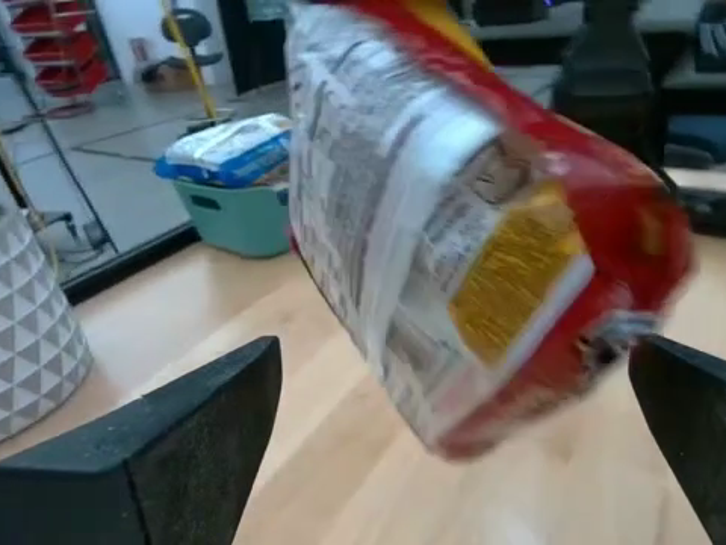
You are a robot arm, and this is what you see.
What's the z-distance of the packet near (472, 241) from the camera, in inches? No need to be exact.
3 in
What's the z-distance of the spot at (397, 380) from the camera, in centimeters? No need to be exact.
12 cm
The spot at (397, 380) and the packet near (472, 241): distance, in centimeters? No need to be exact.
5 cm
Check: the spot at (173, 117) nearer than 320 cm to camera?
nope
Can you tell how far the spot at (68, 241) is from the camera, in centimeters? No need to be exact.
282 cm
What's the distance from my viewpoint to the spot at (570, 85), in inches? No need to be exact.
17 in
